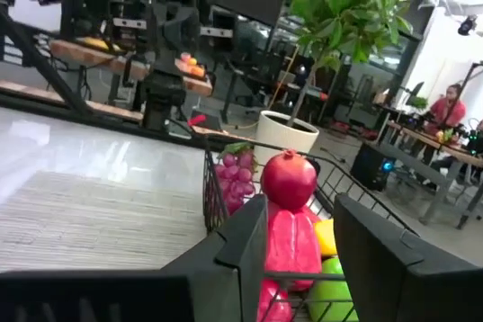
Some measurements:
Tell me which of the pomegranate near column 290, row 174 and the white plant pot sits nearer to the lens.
the pomegranate

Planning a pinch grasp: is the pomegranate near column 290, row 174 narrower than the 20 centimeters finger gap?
yes

